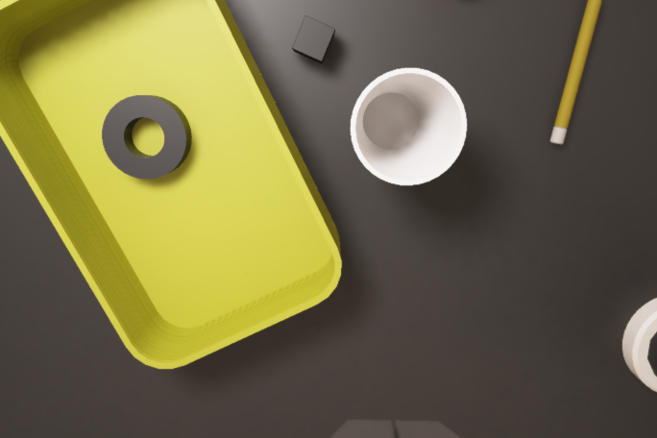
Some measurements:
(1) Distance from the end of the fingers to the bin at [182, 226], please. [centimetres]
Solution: 41.0
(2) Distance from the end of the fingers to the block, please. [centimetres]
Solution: 37.0
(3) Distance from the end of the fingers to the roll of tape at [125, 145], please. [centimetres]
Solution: 40.3
